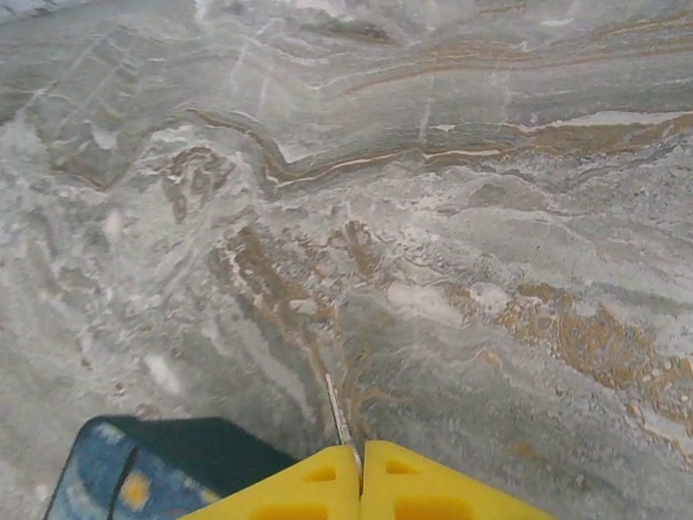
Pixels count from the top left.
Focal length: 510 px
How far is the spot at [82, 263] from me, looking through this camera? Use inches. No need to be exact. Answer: 13
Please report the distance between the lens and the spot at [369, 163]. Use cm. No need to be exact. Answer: 27
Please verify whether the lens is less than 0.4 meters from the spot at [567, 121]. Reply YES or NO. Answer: YES.
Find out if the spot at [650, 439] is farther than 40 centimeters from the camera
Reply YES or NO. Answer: NO.
